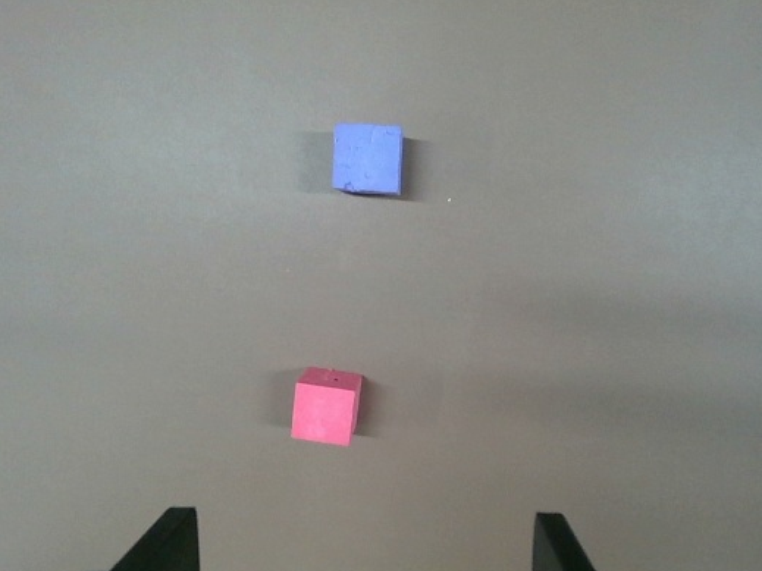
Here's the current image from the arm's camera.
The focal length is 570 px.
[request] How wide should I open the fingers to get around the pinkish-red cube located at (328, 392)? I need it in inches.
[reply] 2.5 inches
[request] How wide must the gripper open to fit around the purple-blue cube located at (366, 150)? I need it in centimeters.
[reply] Close to 6.2 centimeters.
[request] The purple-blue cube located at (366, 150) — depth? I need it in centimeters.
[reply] It's about 51.8 centimeters away.
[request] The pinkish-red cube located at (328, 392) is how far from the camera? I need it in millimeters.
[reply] The pinkish-red cube located at (328, 392) sits about 563 millimeters away.
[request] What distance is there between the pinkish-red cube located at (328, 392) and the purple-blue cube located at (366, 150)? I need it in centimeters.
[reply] Best guess: 23.4 centimeters.
